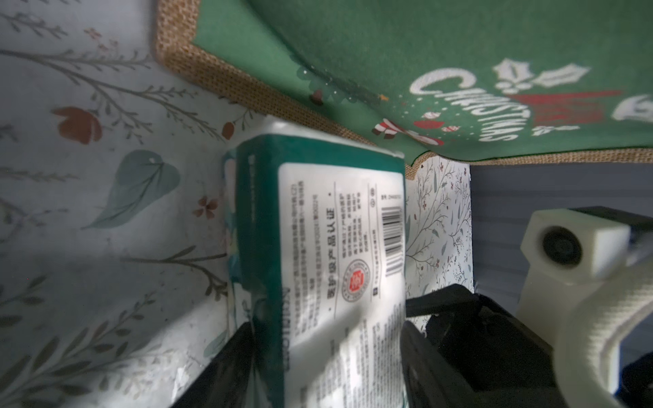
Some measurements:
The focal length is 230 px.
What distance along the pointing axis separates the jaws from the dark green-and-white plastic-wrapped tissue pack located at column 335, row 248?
9mm
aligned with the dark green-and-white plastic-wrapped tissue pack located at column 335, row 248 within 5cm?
yep
